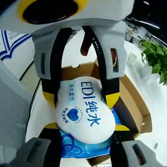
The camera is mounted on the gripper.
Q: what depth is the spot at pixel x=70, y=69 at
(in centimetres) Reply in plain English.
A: Depth: 25.4 cm.
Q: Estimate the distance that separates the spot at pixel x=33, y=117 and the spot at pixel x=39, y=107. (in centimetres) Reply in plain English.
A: Roughly 4.7 cm.
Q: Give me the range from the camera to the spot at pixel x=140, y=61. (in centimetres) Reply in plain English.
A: Maybe 60.3 cm.
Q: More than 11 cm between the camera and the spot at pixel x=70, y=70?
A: yes
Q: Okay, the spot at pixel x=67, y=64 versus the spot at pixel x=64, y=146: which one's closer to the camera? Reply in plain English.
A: The spot at pixel x=64, y=146 is nearer.
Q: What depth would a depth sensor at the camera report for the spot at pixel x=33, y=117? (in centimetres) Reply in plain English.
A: The spot at pixel x=33, y=117 sits about 20.1 cm away.
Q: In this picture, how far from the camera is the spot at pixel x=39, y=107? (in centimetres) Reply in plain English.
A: Estimated at 22.9 cm.
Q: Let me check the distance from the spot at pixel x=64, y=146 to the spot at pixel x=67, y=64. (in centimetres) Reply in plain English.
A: It's about 37.9 cm.
